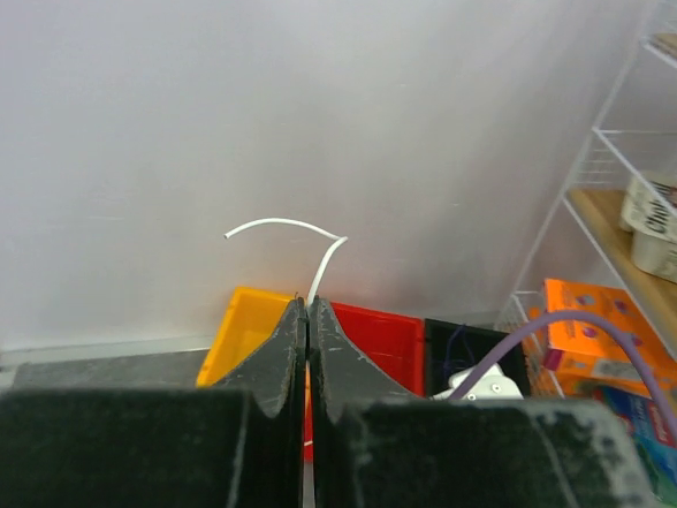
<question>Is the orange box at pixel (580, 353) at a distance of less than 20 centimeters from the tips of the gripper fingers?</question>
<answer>No</answer>
